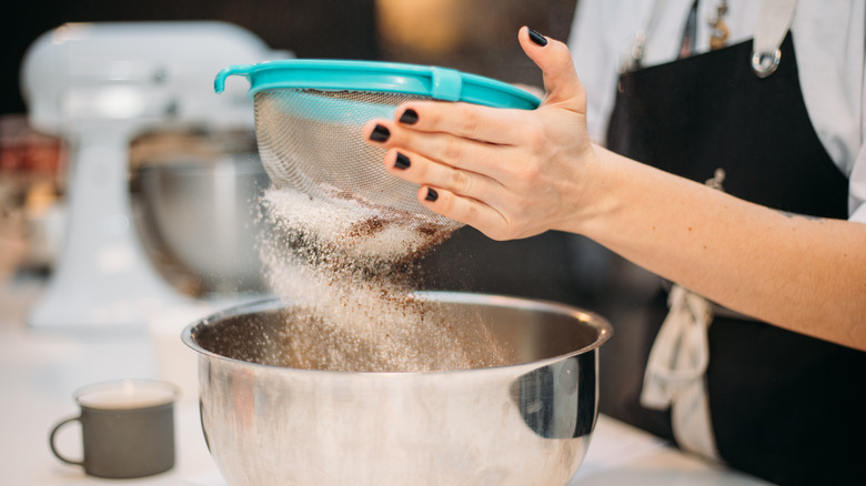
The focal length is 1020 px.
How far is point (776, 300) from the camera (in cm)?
66.1
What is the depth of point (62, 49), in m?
1.105
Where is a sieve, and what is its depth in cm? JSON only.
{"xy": [339, 117], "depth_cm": 61.8}
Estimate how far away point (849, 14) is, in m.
0.677
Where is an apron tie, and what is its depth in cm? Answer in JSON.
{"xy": [683, 372], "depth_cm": 76.6}
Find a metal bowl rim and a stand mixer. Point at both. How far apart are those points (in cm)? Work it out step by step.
Metal bowl rim: at (434, 294), depth ≈ 73.4 cm
Stand mixer: at (99, 141), depth ≈ 117.4 cm
Difference across the image ≈ 41.6 cm
Depth difference = 117.4 − 73.4 = 44.0 cm
Distance = √(difference across the image² + depth difference²) = √(41.6² + 44.0²) = 60.6 cm
